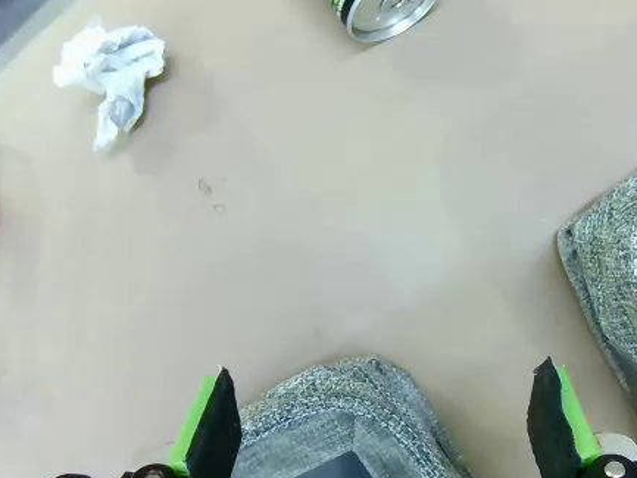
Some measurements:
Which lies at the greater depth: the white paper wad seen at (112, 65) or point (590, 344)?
white paper wad seen at (112, 65)
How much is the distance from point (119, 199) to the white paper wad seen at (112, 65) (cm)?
7.2
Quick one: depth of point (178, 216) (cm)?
26.8
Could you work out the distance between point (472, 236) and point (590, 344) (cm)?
7.4
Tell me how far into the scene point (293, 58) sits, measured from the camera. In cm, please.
26.4
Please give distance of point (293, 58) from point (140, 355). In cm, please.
17.2
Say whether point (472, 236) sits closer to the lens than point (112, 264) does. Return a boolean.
true
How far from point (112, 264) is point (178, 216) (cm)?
4.7
